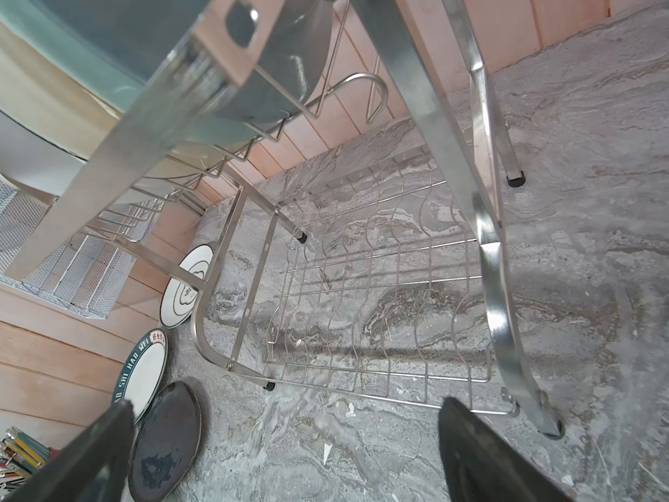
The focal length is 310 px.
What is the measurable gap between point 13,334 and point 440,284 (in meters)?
0.81

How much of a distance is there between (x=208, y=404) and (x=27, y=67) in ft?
1.67

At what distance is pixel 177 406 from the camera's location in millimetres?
509

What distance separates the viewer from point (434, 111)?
132 millimetres

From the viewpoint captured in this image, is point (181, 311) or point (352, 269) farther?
point (181, 311)

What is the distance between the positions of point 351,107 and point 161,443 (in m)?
0.65

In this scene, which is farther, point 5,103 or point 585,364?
point 585,364

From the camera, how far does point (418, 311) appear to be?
0.37 metres

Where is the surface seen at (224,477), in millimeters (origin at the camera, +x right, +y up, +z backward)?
(-149, -283, -410)

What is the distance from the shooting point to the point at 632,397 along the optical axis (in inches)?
10.16

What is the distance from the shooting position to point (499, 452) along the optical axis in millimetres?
80

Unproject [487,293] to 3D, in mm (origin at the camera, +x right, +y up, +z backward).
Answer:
(83, -22, -192)

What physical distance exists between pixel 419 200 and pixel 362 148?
0.18 meters

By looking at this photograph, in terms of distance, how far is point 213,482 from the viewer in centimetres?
41.6

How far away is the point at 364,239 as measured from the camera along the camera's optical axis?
1.537ft

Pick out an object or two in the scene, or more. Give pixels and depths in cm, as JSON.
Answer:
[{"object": "dish rack", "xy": [130, 128], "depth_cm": 6.4}]

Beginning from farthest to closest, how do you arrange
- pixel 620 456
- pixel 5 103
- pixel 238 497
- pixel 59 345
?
1. pixel 59 345
2. pixel 238 497
3. pixel 620 456
4. pixel 5 103

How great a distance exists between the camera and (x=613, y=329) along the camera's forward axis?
281 millimetres
